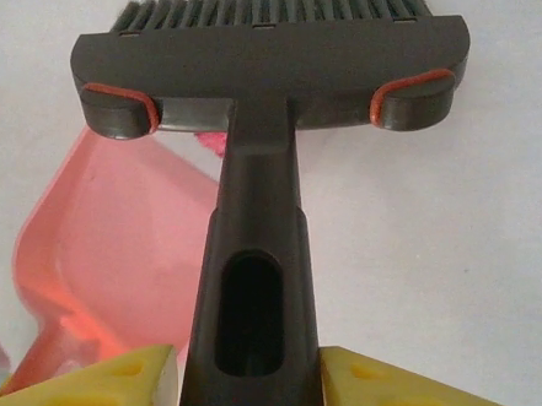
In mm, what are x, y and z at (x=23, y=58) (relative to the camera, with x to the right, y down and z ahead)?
(-175, -103, 328)

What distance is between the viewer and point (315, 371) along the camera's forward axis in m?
0.09

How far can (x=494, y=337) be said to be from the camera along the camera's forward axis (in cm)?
22.8

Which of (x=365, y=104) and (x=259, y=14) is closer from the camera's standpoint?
(x=365, y=104)

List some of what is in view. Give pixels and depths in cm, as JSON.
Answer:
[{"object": "dark brush", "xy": [267, 61], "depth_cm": 16.9}, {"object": "dustpan", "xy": [113, 258], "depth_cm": 30.6}]

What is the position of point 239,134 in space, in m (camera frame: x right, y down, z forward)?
(-0.009, -0.020, 0.141)

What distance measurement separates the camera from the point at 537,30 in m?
0.22

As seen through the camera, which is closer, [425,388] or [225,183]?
[425,388]

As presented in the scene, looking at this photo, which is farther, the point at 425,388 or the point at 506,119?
the point at 506,119

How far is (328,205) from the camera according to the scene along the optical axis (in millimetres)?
254

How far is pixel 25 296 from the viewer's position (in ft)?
1.10

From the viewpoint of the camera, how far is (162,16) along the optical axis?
0.20m

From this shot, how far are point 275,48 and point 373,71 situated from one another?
0.04 meters

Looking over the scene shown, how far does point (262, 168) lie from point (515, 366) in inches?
6.74

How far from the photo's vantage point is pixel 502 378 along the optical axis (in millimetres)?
228

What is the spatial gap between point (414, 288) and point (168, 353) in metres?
0.18

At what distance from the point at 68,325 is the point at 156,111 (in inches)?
8.74

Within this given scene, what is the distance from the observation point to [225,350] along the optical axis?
8.7cm
